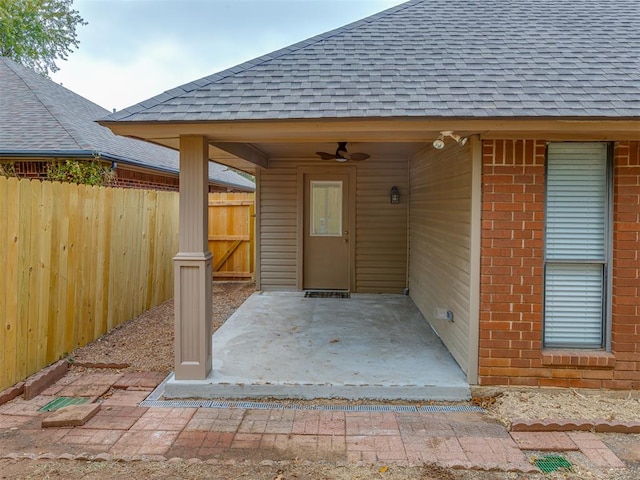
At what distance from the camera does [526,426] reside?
3.31m

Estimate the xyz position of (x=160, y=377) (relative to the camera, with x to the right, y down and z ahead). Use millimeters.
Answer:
(-1531, 1319, 4277)

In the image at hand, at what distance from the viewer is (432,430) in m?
3.31

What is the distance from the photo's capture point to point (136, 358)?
478cm

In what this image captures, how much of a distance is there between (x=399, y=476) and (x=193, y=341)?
208 cm

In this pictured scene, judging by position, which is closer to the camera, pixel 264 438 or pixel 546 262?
pixel 264 438

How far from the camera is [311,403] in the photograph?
378 cm

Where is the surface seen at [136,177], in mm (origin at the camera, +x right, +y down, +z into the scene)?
(-3699, -1260, 8984)

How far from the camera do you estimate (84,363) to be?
4.55 meters

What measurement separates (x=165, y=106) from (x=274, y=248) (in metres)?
4.39

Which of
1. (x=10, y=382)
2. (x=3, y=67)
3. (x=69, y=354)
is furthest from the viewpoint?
(x=3, y=67)

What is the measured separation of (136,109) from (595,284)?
424 cm

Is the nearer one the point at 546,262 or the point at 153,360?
the point at 546,262

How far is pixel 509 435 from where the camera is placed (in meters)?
3.25

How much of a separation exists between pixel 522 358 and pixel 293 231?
478cm

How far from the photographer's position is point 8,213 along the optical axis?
149 inches

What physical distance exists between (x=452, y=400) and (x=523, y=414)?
1.83 feet

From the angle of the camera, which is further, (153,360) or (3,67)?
(3,67)

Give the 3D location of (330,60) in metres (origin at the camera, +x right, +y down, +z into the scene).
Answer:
(0.11, -1.82, 4.51)

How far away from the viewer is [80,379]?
13.9 ft

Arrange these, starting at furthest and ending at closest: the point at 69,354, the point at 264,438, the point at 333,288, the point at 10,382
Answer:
the point at 333,288 → the point at 69,354 → the point at 10,382 → the point at 264,438

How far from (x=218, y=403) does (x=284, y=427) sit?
72cm

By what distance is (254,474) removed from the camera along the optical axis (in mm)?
2785
